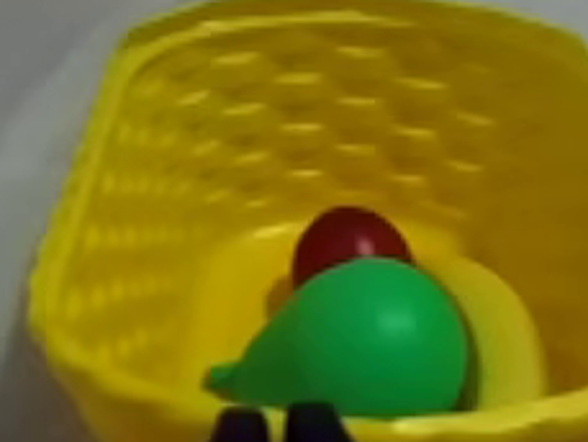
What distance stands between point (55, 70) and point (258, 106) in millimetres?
225

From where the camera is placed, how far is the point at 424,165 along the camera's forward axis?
446mm

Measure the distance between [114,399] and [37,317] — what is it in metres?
0.035

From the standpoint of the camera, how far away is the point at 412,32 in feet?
1.364

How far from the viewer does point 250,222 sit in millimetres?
449

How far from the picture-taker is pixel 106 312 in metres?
0.329

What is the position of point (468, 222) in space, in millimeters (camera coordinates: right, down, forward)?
(77, 1, 437)

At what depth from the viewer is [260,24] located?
415mm

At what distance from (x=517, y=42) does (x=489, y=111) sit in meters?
0.035

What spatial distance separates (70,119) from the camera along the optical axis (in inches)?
21.86

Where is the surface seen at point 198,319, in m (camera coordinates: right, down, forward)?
(-0.039, 0.041, 0.409)

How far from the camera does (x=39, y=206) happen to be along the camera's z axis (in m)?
0.492

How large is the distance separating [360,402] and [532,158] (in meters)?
0.135

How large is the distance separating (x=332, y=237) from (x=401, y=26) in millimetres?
95

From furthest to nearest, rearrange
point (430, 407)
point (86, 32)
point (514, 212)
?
point (86, 32)
point (514, 212)
point (430, 407)

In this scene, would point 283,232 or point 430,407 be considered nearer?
point 430,407

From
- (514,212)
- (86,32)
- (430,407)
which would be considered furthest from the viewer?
(86,32)

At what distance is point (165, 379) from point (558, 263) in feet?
0.514

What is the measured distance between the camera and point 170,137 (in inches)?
16.17

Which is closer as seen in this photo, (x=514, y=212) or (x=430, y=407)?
(x=430, y=407)

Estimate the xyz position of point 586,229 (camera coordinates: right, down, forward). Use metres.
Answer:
(0.108, 0.003, 0.356)

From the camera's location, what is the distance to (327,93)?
434mm
